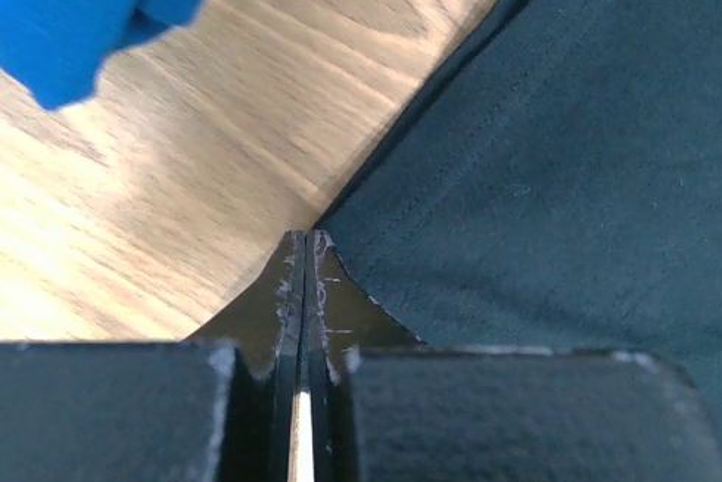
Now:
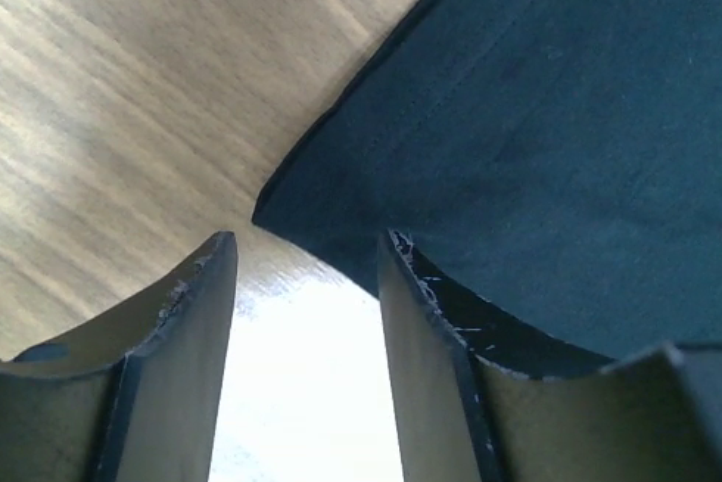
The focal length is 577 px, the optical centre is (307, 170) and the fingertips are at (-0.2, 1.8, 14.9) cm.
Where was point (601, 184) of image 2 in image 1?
[584, 305]
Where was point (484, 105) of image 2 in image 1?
[445, 242]
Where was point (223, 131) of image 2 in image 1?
[191, 287]
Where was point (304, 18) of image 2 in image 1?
[254, 182]
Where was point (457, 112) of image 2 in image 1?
[416, 249]
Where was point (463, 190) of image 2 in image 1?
[432, 319]
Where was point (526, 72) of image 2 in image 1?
[489, 210]
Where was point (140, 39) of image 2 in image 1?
[107, 214]
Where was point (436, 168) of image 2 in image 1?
[401, 301]
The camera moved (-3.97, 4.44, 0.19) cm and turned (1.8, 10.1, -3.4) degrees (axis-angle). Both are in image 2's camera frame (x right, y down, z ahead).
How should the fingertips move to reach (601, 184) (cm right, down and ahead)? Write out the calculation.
Match in image 1: (584, 305)
Lens distortion: small
Without the rotation = (584, 305) rotated by (-1.8, -10.1, 3.4) degrees = (461, 327)
Parallax in y = 327 − 184 = 143 px
Pixels from centre = 327 − 170 = 157 px
Depth = (focal length × move down − pixels from centre × move ahead) ÷ parallax = (577 × 4.44 − 157 × 0.19) ÷ 143 = (2561.88 − 29.83) ÷ 143 = 2532.05 ÷ 143 = 17.7 cm
Right of the camera ≈ 9.2 cm
Down from the camera ≈ 0.5 cm
From the fingertips = (right, down, depth) − fingertips = (9.2, 0.5, 17.7) − (-0.2, 1.8, 14.9) = (9.4, -1.3, 2.8) cm
Between the fingers? no
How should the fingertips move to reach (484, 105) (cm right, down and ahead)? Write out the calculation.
Match in image 1: (445, 242)
Lens distortion: small
Without the rotation = (445, 242) rotated by (-1.8, -10.1, 3.4) degrees = (336, 263)
Parallax in y = 263 − 105 = 158 px
Pixels from centre = 263 − 170 = 93 px
Depth = (focal length × move down − pixels from centre × move ahead) ÷ parallax = (577 × 4.44 − 93 × 0.19) ÷ 158 = (2561.88 − 17.67) ÷ 158 = 2544.21 ÷ 158 = 16.1 cm
Right of the camera = (x − centre x) × depth ÷ focal length = (484 − 307) × 16.1 ÷ 577 = 4.9 cm
Down from the camera = (y − centre y) × depth ÷ focal length = (105 − 170) × 16.1 ÷ 577 = -1.8 cm
From the fingertips = (right, down, depth) − fingertips = (4.9, -1.8, 16.1) − (-0.2, 1.8, 14.9) = (5.1, -3.6, 1.2) cm
Between the fingers? no
